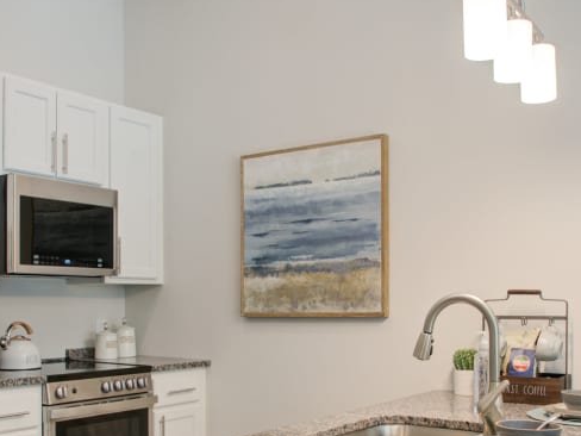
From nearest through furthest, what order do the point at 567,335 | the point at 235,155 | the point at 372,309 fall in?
1. the point at 567,335
2. the point at 372,309
3. the point at 235,155

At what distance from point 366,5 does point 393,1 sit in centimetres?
14

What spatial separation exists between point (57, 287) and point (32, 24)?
1.38 metres

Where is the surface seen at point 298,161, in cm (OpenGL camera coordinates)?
(3, 27, -354)

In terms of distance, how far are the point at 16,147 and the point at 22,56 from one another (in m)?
0.70

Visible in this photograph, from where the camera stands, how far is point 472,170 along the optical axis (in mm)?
3050

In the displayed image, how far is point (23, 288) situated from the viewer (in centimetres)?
362

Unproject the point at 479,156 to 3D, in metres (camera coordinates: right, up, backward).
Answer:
(0.77, 0.24, -3.03)

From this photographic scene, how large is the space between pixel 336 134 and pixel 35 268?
1.52 meters

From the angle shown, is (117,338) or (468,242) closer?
(468,242)

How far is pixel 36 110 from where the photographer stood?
3.43m

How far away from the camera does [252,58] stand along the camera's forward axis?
12.5ft

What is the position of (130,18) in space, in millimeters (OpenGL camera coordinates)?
(-943, 1162, -4360)

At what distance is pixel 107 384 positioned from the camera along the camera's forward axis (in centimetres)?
323

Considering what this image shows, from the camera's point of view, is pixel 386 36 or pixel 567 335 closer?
pixel 567 335

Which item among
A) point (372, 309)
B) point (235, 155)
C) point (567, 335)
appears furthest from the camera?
point (235, 155)

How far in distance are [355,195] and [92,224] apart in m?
1.29

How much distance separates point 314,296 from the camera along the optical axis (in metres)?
3.43

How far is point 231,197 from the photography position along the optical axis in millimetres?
3811

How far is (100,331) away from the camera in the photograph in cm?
402

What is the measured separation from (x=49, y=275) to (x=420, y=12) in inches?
80.9

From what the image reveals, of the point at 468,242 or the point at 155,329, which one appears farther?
the point at 155,329

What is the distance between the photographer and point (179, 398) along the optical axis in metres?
3.65
